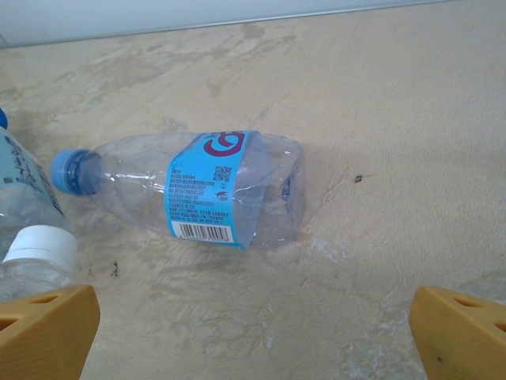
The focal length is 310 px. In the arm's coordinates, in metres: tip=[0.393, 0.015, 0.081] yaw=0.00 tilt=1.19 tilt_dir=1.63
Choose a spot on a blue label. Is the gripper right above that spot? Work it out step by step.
Blue label: at (202, 172)
Spot straight below the gripper: (275, 357)
Gap right in the picture ≈ -0.028 m
Gap up in the picture ≈ 0.071 m
Picture right, in the arm's axes = (cos(yaw), sin(yaw)) = (cos(0.00), sin(0.00)) = (1.000, 0.000)
Picture up, in the arm's axes = (-sin(yaw), cos(yaw)) = (0.000, 1.000)
Move = gap right * picture right + gap up * picture up = -0.028 * (1.000, 0.000) + 0.071 * (0.000, 1.000) = (-0.028, 0.071) m
New position = tip + move = (0.393, 0.015) + (-0.028, 0.071) = (0.365, 0.086) m
Distance to move = sqrt((-0.028)^2 + 0.071^2) = 0.076 m
Lined up (within 0.02 m)? 0.076 >= 0.02, so no
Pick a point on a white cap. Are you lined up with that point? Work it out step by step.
White cap: at (53, 245)
Spot straight below the gripper: (275, 357)
Gap right in the picture ≈ -0.109 m
Gap up in the picture ≈ 0.046 m
Picture right, in the arm's axes = (cos(yaw), sin(yaw)) = (cos(0.00), sin(0.00)) = (1.000, 0.000)
Picture up, in the arm's axes = (-sin(yaw), cos(yaw)) = (0.000, 1.000)
Move = gap right * picture right + gap up * picture up = -0.109 * (1.000, 0.000) + 0.046 * (0.000, 1.000) = (-0.109, 0.046) m
New position = tip + move = (0.393, 0.015) + (-0.109, 0.046) = (0.284, 0.061) m
Distance to move = sqrt((-0.109)^2 + 0.046^2) = 0.118 m
Lined up (within 0.02 m)? 0.118 >= 0.02, so no
